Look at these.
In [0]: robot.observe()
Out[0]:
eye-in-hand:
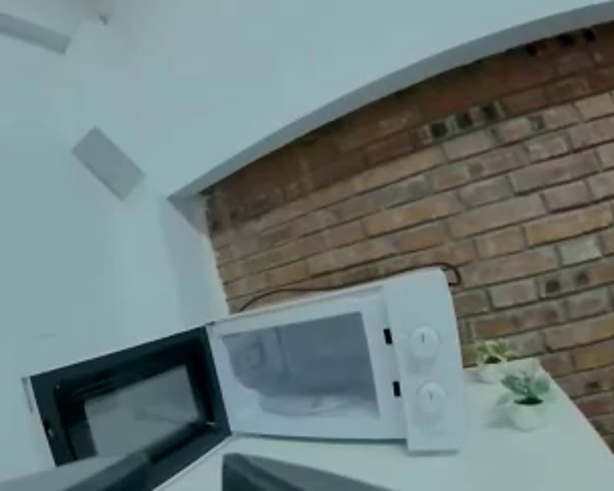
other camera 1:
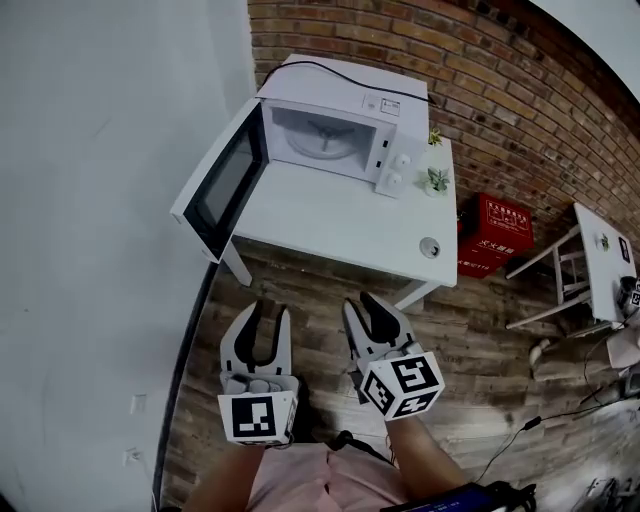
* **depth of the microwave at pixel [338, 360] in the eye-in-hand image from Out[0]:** 30.1in
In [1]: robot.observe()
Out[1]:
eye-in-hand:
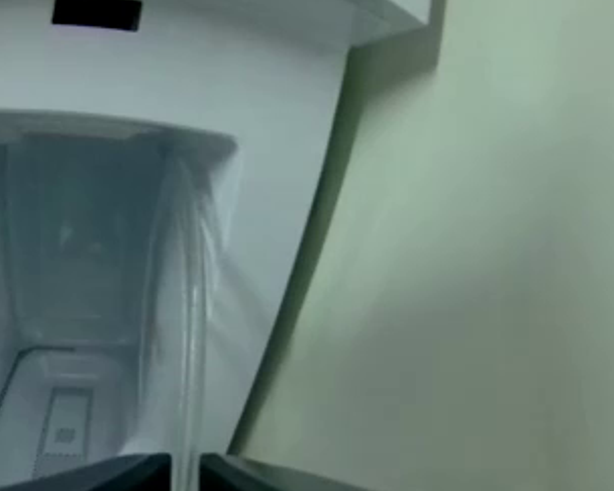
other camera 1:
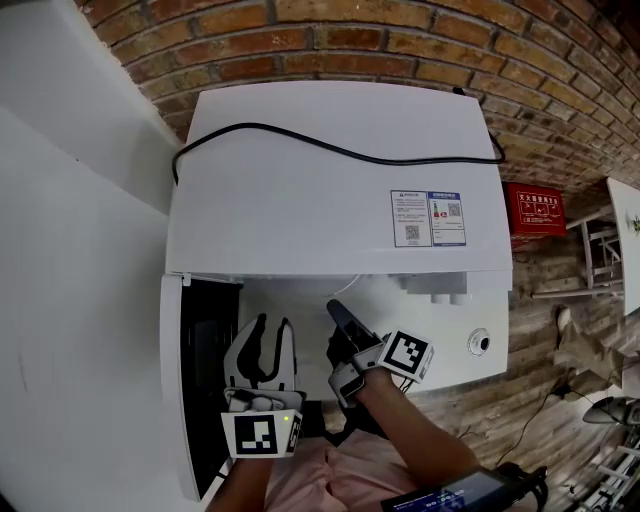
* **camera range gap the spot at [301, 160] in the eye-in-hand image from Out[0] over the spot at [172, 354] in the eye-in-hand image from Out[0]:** 17.4in
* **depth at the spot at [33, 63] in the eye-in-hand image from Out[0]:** 28.2in
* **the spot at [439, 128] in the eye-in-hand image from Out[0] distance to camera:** 31.3in
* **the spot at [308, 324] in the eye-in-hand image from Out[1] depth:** 5.4in
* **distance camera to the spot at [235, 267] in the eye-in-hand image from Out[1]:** 4.8in
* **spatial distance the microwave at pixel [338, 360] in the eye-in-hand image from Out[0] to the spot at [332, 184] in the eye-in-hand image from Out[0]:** 18.2in
